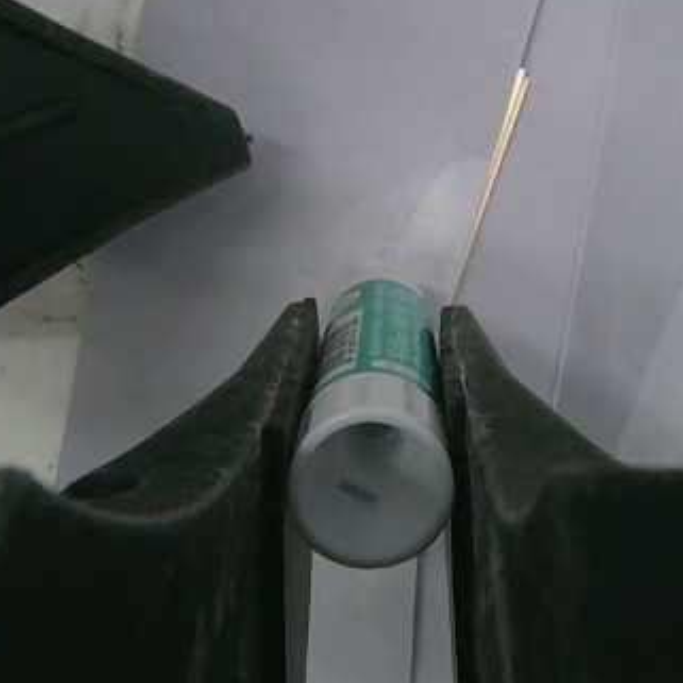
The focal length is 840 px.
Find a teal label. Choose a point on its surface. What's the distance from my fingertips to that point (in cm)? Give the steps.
Where the fingertips would meet: at (390, 328), depth ≈ 14.9 cm
Teal label: at (381, 320), depth ≈ 12.9 cm
Ahead = object depth - fingertip depth = 12.9 - 14.9 = -2.0 cm
Right of the fingertips ≈ -0.1 cm
Down from the fingertips ≈ -0.4 cm
Total distance = sqrt(ahead^2 + right^2 + down^2) = sqrt((-2.0)^2 + (-0.1)^2 + (-0.4)^2) = 2.0 cm
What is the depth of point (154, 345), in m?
0.19
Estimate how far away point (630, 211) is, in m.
0.19
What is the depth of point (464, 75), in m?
0.19
